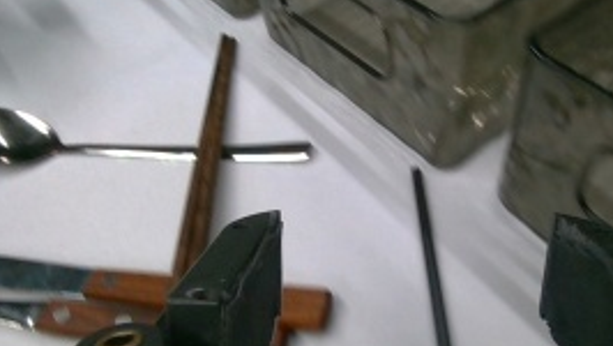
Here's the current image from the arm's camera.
depth gap the point at x=187, y=63 vs the point at x=86, y=303 (cm)	10.3
the point at x=579, y=284 or the point at x=420, y=130 in front	point at x=579, y=284
depth of the point at x=130, y=102 (cm)	28.7
less depth (the point at x=563, y=28 vs the point at x=116, y=204)	point at x=563, y=28
est. distance the point at x=420, y=130 to the point at x=116, y=204 (cm)	14.2
